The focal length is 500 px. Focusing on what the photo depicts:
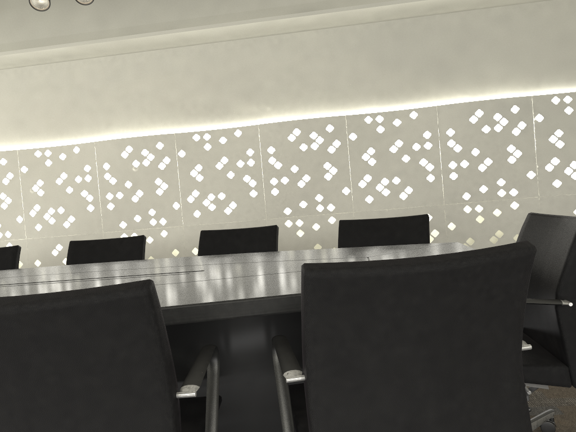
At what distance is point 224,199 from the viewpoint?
3.45 m

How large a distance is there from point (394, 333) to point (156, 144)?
9.68 feet

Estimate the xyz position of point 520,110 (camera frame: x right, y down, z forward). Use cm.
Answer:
(149, -68, 321)

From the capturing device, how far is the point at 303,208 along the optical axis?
11.2 feet

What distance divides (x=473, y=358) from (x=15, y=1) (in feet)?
13.3

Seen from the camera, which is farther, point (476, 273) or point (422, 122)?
point (422, 122)

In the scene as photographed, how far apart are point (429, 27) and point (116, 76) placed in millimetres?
2210

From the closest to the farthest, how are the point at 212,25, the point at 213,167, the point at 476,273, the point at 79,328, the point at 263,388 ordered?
1. the point at 79,328
2. the point at 476,273
3. the point at 263,388
4. the point at 212,25
5. the point at 213,167

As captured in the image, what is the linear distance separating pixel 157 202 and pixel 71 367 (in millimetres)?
2811

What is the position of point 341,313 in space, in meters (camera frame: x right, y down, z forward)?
(0.09, 0.16, 0.84)

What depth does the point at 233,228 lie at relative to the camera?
3.45 metres

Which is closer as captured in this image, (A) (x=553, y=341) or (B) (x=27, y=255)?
(A) (x=553, y=341)

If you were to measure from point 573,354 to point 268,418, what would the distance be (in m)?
0.83

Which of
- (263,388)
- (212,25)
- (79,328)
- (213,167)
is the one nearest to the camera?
(79,328)

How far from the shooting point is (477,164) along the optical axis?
3262 mm

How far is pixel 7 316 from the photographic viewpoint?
75 centimetres

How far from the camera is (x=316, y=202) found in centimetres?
341

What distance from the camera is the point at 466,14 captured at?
3.30 metres

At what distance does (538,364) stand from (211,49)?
2940 mm

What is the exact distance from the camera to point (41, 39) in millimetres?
3653

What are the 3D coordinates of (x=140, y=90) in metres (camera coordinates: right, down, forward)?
(-1.06, -0.90, 3.58)

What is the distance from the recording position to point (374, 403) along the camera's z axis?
87 centimetres

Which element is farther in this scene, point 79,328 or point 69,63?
point 69,63
